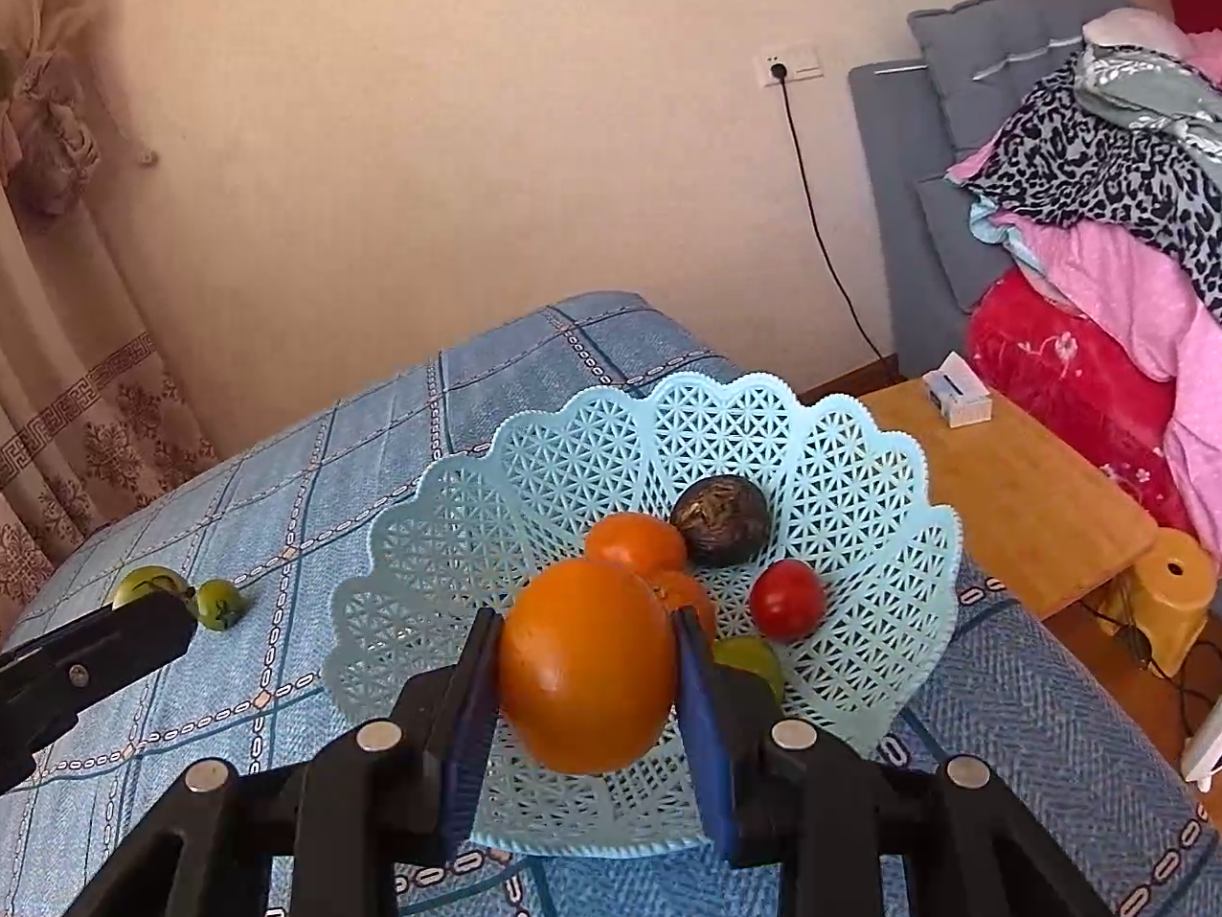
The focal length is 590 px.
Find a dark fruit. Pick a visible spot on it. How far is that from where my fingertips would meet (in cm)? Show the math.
Where the fingertips would meet: pixel (591, 636), depth: about 12.9 cm
Dark fruit: pixel (722, 517), depth: about 23.2 cm
Forward = object depth - fingertip depth = 23.2 - 12.9 = 10.3 cm
Right of the fingertips: about 5.3 cm
Down from the fingertips: about -1.9 cm
Distance = sqrt(forward^2 + right^2 + down^2) = sqrt(10.3^2 + 5.3^2 + (-1.9)^2) = 11.7 cm
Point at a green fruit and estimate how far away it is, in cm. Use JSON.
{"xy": [737, 647], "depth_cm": 17.7}
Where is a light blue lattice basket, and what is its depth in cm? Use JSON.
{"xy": [493, 517], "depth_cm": 27.1}
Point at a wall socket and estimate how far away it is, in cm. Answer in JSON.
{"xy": [802, 58], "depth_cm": 107.5}
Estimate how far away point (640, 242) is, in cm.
123.9
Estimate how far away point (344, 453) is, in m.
0.485
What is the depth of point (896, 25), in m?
1.040
